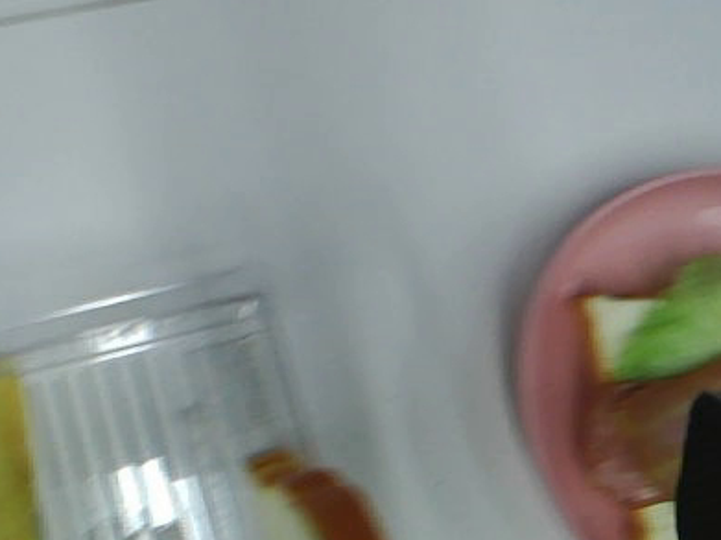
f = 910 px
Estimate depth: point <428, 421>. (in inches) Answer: Its depth is about 15.6 in.
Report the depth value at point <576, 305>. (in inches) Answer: I'd estimate 15.4 in.
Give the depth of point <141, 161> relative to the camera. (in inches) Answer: It's 15.6 in away.
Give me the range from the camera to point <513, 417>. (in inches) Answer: Its depth is about 15.7 in.
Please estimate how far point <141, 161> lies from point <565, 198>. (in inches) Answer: ~7.5 in
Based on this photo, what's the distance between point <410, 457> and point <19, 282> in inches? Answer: About 7.2 in, straight-line.
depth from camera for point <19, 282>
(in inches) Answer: 15.1 in from the camera.
